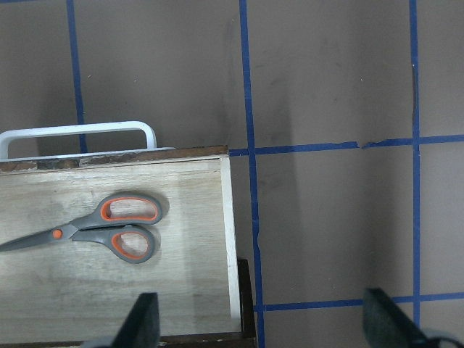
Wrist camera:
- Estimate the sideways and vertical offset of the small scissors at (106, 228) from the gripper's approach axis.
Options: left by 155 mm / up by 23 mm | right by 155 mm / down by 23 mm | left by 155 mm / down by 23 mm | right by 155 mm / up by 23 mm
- left by 155 mm / down by 23 mm
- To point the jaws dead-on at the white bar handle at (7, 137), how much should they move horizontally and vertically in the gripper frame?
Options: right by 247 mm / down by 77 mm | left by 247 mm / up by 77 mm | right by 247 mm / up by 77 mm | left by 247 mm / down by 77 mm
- left by 247 mm / up by 77 mm
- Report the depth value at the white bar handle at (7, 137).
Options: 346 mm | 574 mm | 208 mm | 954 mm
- 346 mm
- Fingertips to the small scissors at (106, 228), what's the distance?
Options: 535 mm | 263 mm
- 263 mm
